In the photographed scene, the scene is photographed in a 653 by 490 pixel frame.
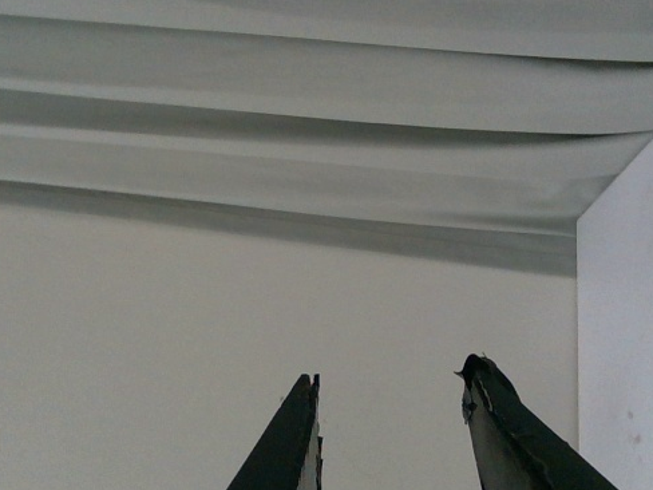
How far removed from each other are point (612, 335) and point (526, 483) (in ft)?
2.086

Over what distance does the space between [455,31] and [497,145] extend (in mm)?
183

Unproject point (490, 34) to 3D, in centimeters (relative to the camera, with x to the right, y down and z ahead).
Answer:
(13.3, -17.1, 43.6)

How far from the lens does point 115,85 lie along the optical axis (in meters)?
0.531

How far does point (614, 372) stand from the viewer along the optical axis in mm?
605

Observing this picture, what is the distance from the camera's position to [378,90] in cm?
50.7

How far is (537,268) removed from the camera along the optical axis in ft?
2.480

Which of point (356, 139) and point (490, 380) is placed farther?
point (356, 139)

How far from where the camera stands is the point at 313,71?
1.612 ft

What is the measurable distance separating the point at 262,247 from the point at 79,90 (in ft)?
1.055

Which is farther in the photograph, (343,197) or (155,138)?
(343,197)

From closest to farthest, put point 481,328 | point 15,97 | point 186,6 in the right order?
point 186,6 → point 15,97 → point 481,328

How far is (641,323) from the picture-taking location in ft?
1.846

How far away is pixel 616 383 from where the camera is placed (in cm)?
59.8

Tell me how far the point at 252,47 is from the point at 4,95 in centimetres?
30.5

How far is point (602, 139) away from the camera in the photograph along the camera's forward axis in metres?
0.573

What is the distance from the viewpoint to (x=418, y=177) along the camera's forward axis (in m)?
0.675

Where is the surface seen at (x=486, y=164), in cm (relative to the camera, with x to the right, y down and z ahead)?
(18.4, -9.3, 61.6)

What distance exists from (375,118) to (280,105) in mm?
96

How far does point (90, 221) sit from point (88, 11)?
41.1 centimetres

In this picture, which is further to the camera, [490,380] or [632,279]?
[632,279]

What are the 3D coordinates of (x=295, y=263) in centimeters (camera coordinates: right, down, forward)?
(-4.5, 2.6, 76.2)

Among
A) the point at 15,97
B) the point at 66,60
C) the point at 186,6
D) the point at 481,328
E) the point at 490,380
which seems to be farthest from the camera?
the point at 481,328
